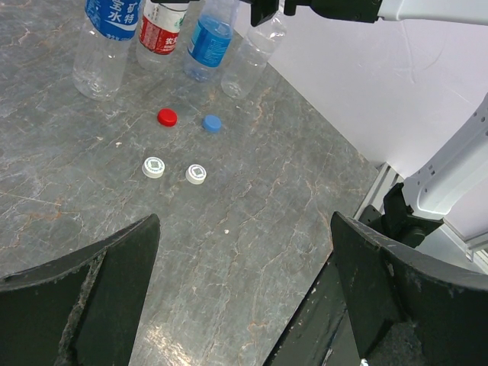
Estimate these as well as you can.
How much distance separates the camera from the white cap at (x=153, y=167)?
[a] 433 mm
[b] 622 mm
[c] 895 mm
[a]

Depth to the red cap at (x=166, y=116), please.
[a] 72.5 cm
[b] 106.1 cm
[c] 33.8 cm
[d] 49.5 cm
[d]

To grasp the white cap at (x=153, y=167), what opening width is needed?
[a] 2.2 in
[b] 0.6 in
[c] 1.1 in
[c]

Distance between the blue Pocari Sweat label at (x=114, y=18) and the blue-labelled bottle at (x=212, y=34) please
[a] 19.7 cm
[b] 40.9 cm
[a]

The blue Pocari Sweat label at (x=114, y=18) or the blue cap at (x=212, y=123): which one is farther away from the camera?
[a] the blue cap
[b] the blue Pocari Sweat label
[a]

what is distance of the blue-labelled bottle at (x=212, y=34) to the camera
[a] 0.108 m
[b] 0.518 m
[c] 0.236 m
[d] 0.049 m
[b]

